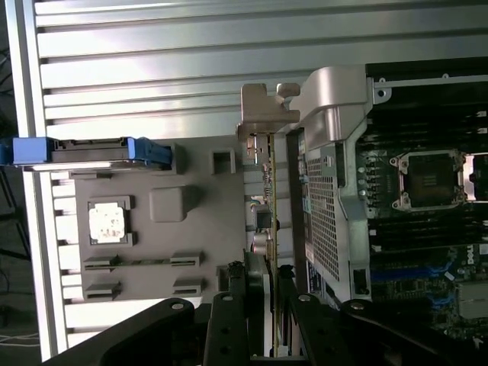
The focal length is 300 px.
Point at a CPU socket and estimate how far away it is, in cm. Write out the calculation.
Location: (429, 174)
Endpoints: (399, 182), (462, 179)
Size in the image = sqrt((462 - 399)**2 + (182 - 179)**2) = 63 px
Physical size ~ 8.1 cm
Depth = focal length * physical size / size in the image = 300 * 8.1 / 63 = 38.6 cm
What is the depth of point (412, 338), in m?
0.083
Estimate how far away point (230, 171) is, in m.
0.385
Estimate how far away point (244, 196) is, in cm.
39.9
